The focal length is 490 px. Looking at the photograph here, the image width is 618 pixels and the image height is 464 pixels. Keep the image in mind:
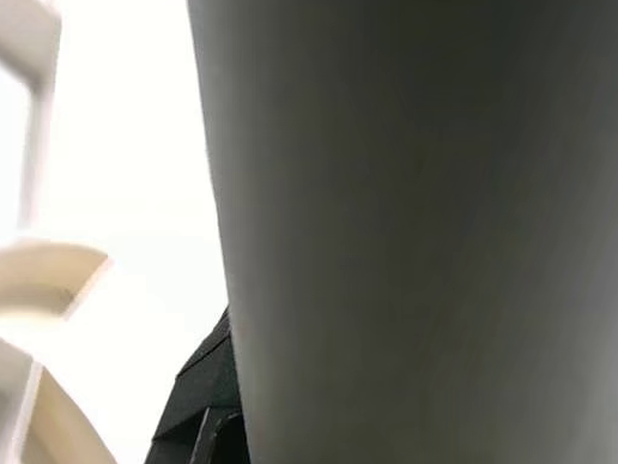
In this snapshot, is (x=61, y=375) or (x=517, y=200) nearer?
(x=517, y=200)

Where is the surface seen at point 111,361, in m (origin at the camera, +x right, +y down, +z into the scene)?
(-0.072, 0.047, 0.184)

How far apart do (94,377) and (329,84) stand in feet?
0.553

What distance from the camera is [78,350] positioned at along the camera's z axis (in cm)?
18.0

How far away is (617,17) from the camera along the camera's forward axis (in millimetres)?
35

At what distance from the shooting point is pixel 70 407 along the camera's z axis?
0.167m

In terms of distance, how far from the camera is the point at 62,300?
194 millimetres

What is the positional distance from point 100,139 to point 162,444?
0.698 ft

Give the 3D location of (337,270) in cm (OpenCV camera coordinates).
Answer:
(0.3, 0.4, 4.8)

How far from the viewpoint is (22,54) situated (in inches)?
9.02

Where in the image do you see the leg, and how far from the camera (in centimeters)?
(435, 218), 4.3 centimeters

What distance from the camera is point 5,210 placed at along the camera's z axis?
0.624ft

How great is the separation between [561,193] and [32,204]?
20.7 cm

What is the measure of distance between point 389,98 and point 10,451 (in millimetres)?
160

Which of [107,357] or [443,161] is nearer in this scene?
[443,161]

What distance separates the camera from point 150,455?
0.212 ft

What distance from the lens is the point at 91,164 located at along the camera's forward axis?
0.236 metres

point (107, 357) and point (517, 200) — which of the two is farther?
point (107, 357)
